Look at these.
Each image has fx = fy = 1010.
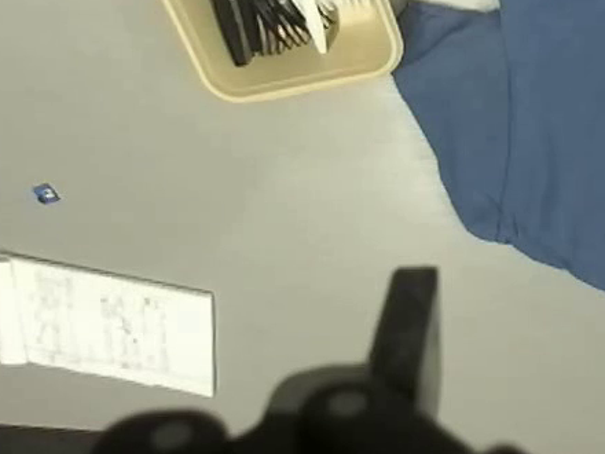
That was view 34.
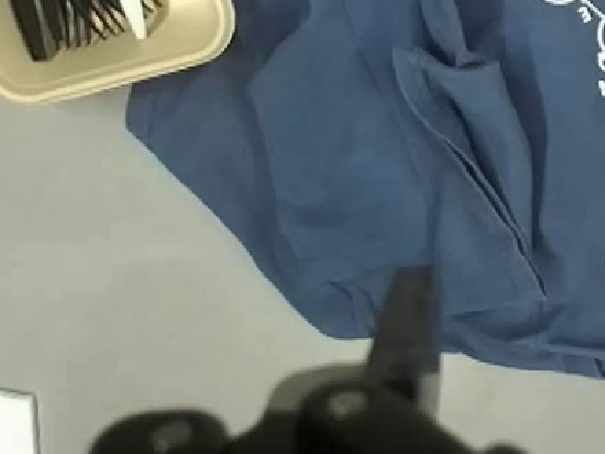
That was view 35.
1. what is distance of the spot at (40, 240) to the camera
Roughly 27.8 in
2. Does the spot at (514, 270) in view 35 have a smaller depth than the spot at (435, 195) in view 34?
Yes
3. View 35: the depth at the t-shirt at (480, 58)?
Roughly 21.0 in
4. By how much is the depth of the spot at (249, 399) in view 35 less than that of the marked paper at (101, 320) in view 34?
11.8 in
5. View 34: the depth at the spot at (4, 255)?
Roughly 39.1 in
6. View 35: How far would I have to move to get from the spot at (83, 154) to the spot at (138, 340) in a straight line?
Roughly 5.3 in
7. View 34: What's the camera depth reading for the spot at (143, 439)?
Roughly 4.5 in
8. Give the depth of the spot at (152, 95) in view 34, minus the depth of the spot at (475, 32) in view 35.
11.5 in
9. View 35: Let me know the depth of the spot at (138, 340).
Roughly 28.4 in
